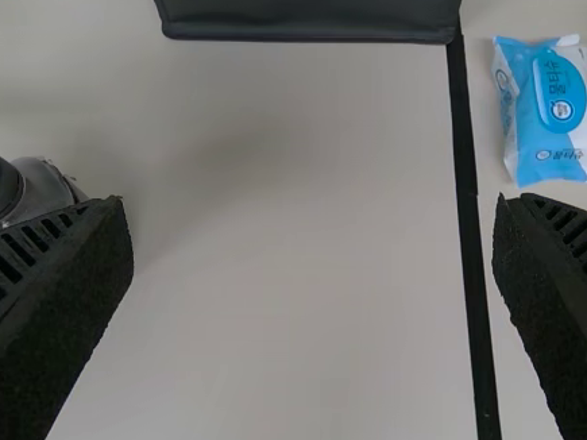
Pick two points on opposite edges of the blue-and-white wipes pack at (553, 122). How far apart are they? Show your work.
Real size ~ 12.5 cm
Edges: (542, 43), (561, 179)
Size in pixels = sqrt((561 - 542)**2 + (179 - 43)**2) = 137 px
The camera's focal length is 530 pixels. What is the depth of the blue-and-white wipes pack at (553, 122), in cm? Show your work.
Distance = focal length * real size / size in pixels = 530 * 12.5 / 137 = 48.4 cm
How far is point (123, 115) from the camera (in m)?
0.50
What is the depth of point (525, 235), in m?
0.10
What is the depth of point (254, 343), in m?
0.41
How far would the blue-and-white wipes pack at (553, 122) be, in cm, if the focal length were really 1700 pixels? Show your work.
Distance = focal length * real size / size in pixels = 1700 * 12.5 / 137 = 155.1 cm
